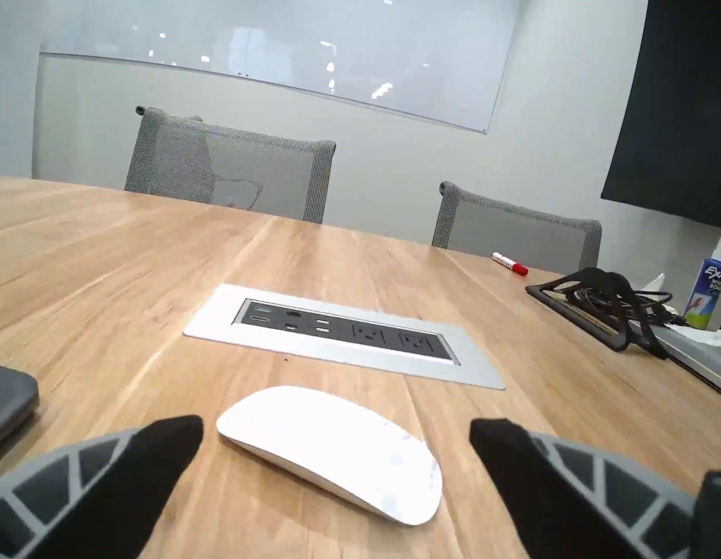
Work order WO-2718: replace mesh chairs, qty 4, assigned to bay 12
How far apart, point to point, are the spot near <344, 334> and the white mouse near <329, 454>? No need to be exact.

It's about 172 mm.

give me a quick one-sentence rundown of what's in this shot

A gripper is over a meeting room table with a white computer mouse, a built-in power outlet panel, a marker and some black cables, with two mesh chairs and a whiteboard behind.

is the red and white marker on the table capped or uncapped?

Capped

How far away from the viewer does the white mouse near <329, 454> sit? No need to be exact.

It's about 174 mm away.

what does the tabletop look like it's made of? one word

Wood

does the spot near <344, 334> sit further than 150 mm away from the lens

Yes.

Tell me the distance from the camera to point <562, 80>. No need to be exact.

That's 1806 mm.

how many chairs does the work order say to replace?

4 chairs

